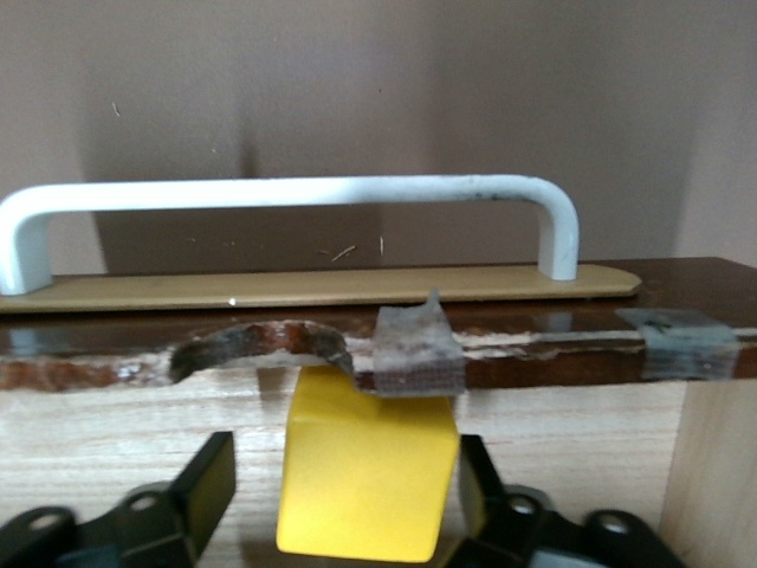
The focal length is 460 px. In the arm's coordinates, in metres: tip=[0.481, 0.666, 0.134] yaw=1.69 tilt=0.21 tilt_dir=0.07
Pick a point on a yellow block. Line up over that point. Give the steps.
Yellow block: pixel (369, 460)
Going straight down, the gripper lands at: (351, 452)
Gap right in the picture ~ 0.008 m
Gap up in the picture ~ 0.017 m
Picture right, in the arm's axes = (cos(yaw), sin(yaw)) = (cos(1.69), sin(1.69)) = (-0.119, 0.993)
Picture up, in the arm's axes = (-sin(yaw), cos(yaw)) = (-0.993, -0.119)
Move = gap right * picture right + gap up * picture up = 0.008 * (-0.119, 0.993) + 0.017 * (-0.993, -0.119) = (-0.018, 0.006) m
Goal = tip + move = (0.481, 0.666) + (-0.018, 0.006) = (0.463, 0.672) m
Distance to move = sqrt((-0.018)**2 + 0.006**2) = 0.019 m
Lined up already (within 0.02 m)? 0.019 < 0.02, so yes
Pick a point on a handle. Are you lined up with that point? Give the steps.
Handle: pixel (27, 210)
Going straight down, the gripper lands at: (351, 452)
Gap right in the picture ~ -0.088 m
Gap up in the picture ~ 0.090 m
Picture right, in the arm's axes = (cos(yaw), sin(yaw)) = (cos(1.69), sin(1.69)) = (-0.119, 0.993)
Picture up, in the arm's axes = (-sin(yaw), cos(yaw)) = (-0.993, -0.119)
Move = gap right * picture right + gap up * picture up = -0.088 * (-0.119, 0.993) + 0.090 * (-0.993, -0.119) = (-0.079, -0.098) m
Goal = tip + move = (0.481, 0.666) + (-0.079, -0.098) = (0.402, 0.568) m
Distance to move = sqrt((-0.079)**2 + (-0.098)**2) = 0.126 m
Lined up (within 0.02 m)? 0.126 >= 0.02, so no
